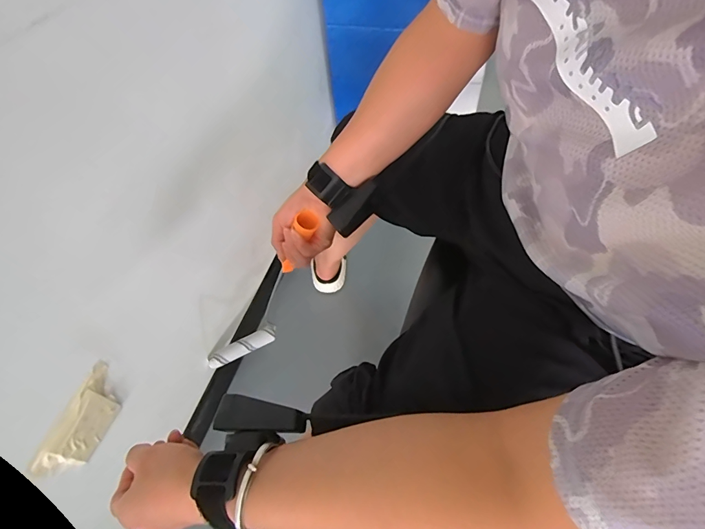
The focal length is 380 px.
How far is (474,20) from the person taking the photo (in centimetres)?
31.8

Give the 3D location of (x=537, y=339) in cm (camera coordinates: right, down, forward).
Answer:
(15.8, 6.5, 32.4)

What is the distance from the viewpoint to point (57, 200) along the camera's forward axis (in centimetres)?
48.6

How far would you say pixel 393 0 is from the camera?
3.147 ft

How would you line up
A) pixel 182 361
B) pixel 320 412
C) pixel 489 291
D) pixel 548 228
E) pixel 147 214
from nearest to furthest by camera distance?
pixel 548 228, pixel 320 412, pixel 489 291, pixel 147 214, pixel 182 361

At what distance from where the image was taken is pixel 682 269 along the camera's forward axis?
0.167 metres

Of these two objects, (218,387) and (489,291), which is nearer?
(489,291)

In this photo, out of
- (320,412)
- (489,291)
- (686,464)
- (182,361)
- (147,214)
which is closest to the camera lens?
(686,464)

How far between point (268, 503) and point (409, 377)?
150mm

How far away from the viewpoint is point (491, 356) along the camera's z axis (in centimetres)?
33.0

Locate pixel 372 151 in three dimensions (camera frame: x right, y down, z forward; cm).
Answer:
(2.3, -13.0, 43.5)

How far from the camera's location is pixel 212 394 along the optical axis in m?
0.849

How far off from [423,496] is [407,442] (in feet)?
0.105

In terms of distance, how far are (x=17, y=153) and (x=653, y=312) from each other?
0.596 meters

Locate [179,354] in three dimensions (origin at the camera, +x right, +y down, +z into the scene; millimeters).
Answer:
(-332, 172, 725)

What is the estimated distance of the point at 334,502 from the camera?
0.755 ft

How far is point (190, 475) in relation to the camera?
0.894 ft

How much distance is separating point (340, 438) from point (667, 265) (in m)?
0.221

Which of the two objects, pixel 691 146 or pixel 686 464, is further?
pixel 691 146

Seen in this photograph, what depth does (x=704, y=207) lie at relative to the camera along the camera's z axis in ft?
0.495

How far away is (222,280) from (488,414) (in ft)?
2.230

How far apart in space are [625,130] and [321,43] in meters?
1.040
